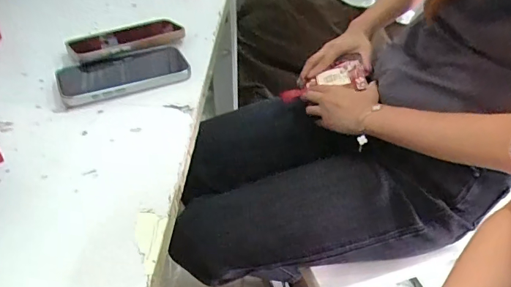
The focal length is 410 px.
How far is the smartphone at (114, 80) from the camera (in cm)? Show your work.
Opposite edges: (57, 90), (187, 61)
Real size across the view ≈ 16.1 cm
Size in the image = √((187 − 57)² + (90 − 61)²) = 133 px
Depth = focal length × real size / size in the image = 410 × 16.1 / 133 = 49.6 cm
